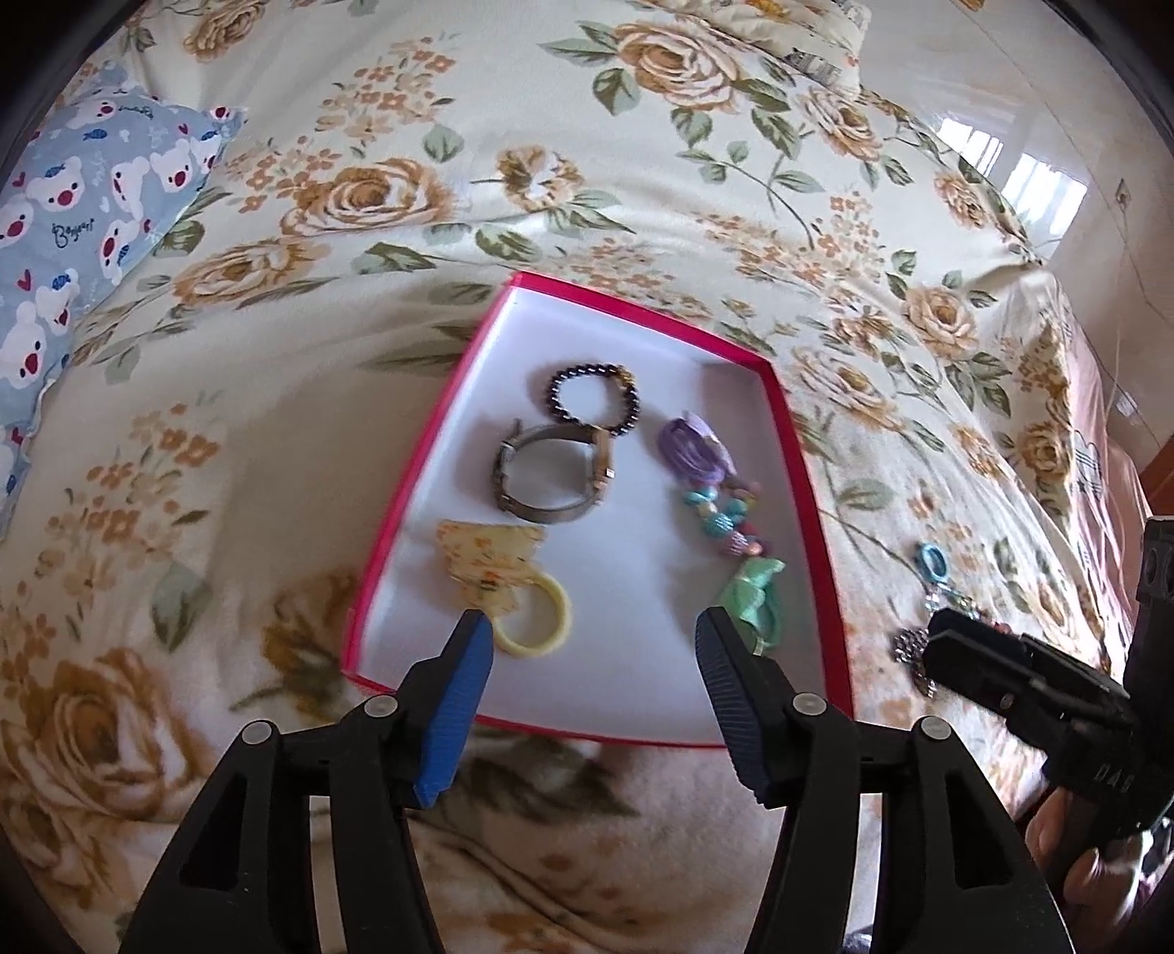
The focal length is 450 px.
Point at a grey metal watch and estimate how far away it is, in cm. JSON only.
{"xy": [593, 435], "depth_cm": 22.8}
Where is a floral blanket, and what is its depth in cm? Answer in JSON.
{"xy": [238, 412], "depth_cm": 21.2}
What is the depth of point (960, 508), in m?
0.347
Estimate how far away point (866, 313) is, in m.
0.546
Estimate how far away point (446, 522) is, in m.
0.170
